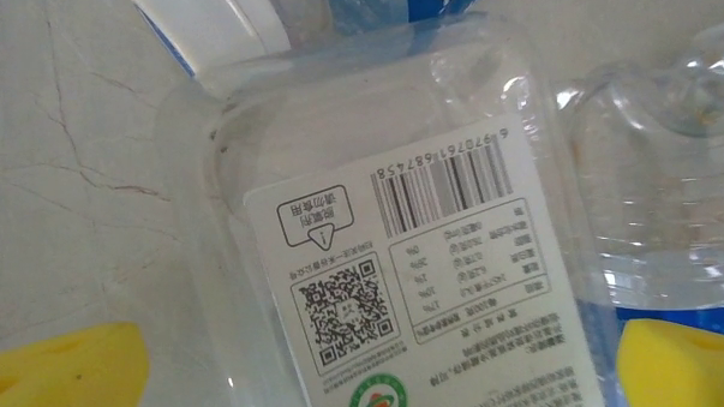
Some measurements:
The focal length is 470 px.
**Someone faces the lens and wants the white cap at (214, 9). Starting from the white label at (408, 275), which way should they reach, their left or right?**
right

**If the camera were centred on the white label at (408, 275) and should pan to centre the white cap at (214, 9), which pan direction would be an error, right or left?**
right

